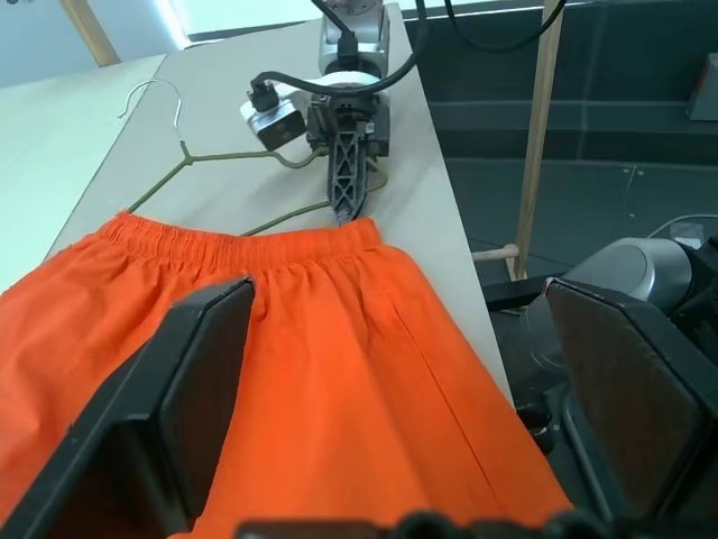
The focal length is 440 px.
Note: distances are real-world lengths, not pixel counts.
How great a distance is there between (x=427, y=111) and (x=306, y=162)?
13.5 centimetres

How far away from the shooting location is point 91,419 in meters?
0.059

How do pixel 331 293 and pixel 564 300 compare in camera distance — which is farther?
pixel 331 293

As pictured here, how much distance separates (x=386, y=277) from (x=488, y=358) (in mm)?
85

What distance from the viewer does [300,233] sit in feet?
1.103

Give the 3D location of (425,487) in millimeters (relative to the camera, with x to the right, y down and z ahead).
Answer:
(35, 111, 223)

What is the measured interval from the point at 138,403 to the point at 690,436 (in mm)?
78

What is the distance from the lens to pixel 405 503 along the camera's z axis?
8.64 inches

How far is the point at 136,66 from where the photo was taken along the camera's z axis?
709mm

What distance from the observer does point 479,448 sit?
0.229 meters

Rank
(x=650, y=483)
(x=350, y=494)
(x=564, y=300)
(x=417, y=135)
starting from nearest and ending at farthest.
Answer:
(x=650, y=483) → (x=564, y=300) → (x=350, y=494) → (x=417, y=135)

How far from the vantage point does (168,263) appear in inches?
13.31

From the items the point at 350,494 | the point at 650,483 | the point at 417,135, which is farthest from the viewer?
the point at 417,135

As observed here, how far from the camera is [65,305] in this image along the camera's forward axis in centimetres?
30.6

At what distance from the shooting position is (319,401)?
0.849 feet

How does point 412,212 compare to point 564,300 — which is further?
point 412,212

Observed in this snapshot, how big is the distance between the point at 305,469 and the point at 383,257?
0.481ft

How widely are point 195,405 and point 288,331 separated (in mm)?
225

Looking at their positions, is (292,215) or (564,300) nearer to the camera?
(564,300)

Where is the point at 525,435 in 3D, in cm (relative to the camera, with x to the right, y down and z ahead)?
(8.8, 8.7, 22.8)

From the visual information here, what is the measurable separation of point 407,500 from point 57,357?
23.2 cm

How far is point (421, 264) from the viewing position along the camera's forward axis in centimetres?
32.0

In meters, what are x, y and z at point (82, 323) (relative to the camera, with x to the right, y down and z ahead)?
(-0.186, 0.038, 0.297)
